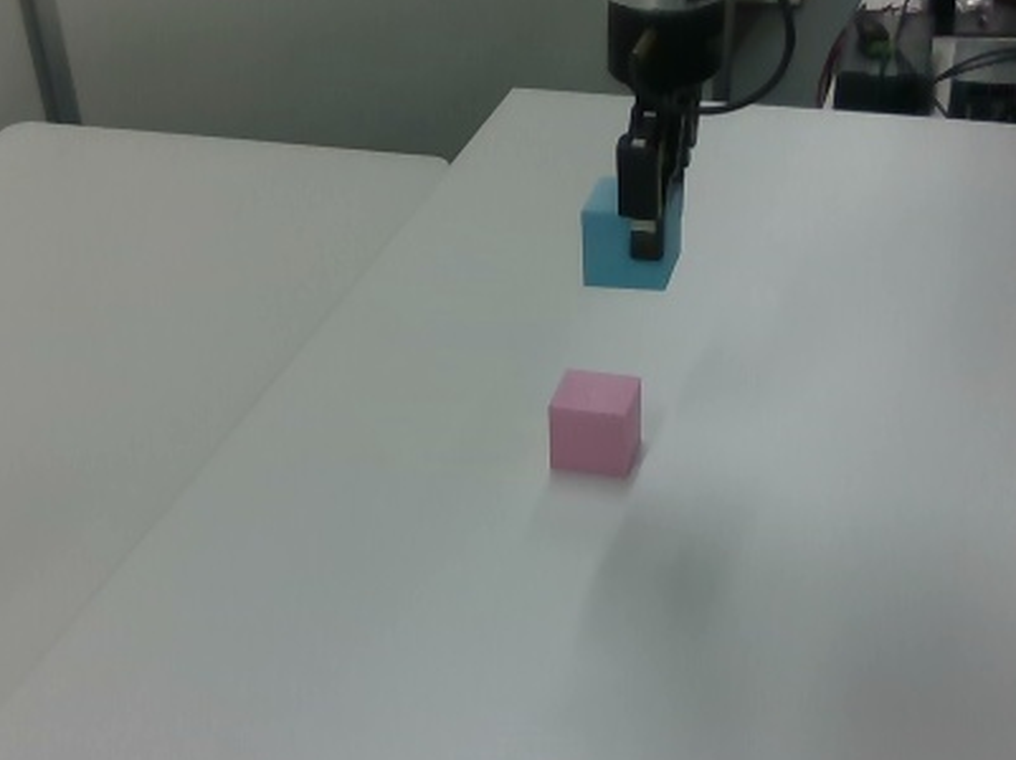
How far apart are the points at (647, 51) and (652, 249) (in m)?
0.140
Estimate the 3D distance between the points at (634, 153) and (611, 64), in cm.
6.5
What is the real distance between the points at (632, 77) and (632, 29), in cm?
3.2
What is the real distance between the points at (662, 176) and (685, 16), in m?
0.104
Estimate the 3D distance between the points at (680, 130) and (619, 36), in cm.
7.6
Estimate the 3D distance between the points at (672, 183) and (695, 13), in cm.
14.3
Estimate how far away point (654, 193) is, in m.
1.016
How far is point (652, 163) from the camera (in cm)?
99.7
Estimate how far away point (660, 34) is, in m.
0.976
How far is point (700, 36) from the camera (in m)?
0.978
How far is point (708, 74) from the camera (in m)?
1.000
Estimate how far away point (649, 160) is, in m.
0.996
